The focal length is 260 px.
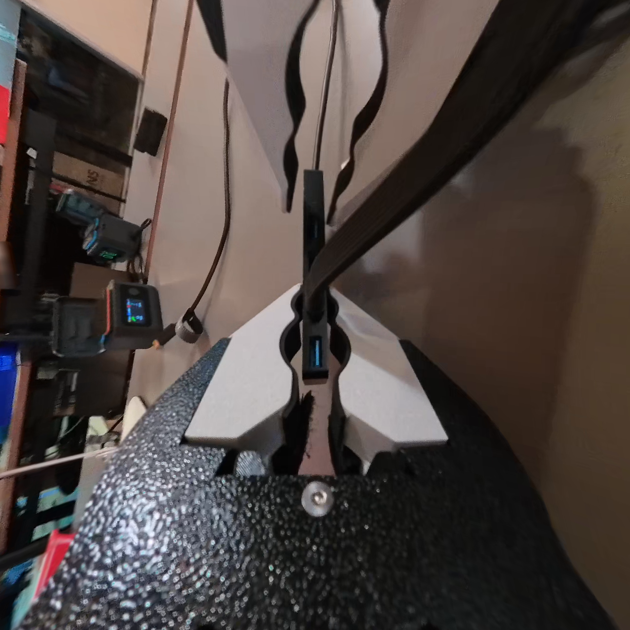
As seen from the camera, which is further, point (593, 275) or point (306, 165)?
point (306, 165)

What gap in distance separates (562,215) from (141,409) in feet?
1.385

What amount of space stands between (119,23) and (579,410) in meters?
4.700

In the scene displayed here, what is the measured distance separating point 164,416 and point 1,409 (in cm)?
188.8

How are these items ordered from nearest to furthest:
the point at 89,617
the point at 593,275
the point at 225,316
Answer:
the point at 89,617 → the point at 593,275 → the point at 225,316

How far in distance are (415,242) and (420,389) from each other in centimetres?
8.4

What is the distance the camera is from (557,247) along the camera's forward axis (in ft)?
0.324

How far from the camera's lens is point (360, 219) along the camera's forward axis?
0.065 m

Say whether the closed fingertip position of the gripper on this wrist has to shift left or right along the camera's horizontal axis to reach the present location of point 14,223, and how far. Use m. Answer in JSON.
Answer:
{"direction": "left", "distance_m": 1.293}

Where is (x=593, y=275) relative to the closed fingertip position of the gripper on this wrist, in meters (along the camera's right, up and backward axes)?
(0.097, -0.001, 0.060)

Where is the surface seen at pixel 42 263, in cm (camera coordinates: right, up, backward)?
(-131.8, 24.9, -128.0)

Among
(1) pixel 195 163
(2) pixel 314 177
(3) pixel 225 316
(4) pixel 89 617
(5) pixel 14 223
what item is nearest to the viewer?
(4) pixel 89 617

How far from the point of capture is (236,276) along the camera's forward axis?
9.22 inches

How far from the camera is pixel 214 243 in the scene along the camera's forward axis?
263mm

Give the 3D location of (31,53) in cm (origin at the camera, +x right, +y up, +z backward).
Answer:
(-261.6, 241.3, -243.8)

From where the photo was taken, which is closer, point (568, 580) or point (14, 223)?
point (568, 580)

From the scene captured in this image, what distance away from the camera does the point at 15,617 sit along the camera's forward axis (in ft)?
4.612

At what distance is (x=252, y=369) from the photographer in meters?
0.083

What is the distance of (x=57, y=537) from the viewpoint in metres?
0.134

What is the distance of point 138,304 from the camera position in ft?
1.032

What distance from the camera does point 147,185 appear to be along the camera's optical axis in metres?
0.407

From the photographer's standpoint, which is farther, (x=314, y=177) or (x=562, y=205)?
(x=314, y=177)

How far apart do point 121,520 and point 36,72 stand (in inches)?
166.67

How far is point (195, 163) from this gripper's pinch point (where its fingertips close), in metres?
0.261

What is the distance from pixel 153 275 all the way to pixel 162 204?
0.321ft

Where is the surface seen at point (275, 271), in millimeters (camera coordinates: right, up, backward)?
(-30, 33, -201)

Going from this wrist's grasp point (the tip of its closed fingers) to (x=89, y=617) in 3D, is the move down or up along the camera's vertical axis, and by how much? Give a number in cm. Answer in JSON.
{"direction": "down", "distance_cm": 5.8}
